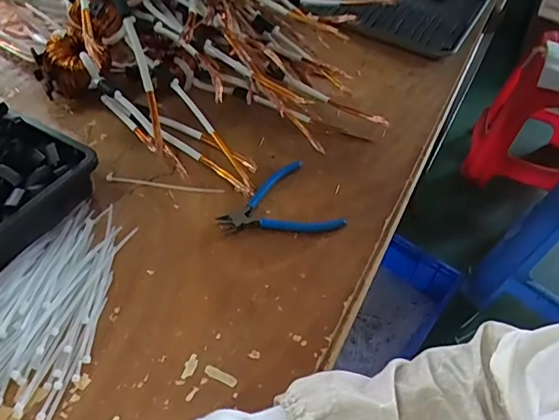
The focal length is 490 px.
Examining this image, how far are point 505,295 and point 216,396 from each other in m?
1.120

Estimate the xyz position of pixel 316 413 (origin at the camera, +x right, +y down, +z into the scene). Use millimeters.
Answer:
(26, 144, 344)

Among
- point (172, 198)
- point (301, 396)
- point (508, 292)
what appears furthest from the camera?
point (508, 292)

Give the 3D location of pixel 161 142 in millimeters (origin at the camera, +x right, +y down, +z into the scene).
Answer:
(-147, -84, 604)

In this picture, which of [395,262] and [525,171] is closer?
[395,262]

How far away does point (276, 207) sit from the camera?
0.600 metres

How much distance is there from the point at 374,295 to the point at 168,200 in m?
0.883

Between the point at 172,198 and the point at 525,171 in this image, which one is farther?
the point at 525,171

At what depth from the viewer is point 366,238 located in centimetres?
58.0

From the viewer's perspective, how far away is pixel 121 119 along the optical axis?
65.3cm

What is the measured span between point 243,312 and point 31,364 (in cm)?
20.3

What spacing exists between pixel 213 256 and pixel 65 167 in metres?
0.190

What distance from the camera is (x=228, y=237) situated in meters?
0.564

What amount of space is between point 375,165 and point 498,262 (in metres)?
0.850

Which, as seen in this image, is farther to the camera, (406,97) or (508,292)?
(508,292)

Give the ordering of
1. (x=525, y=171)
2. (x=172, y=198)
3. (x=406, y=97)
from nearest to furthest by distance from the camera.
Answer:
(x=172, y=198) < (x=406, y=97) < (x=525, y=171)

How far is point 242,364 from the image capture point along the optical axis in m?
0.473

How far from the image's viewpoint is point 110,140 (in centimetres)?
65.1

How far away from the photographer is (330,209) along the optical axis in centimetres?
59.9

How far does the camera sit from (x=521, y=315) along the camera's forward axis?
1347 mm

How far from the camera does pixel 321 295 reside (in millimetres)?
529

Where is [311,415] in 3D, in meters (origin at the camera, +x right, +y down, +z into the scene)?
(0.022, 0.146, 0.345)

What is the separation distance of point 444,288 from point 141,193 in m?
1.009
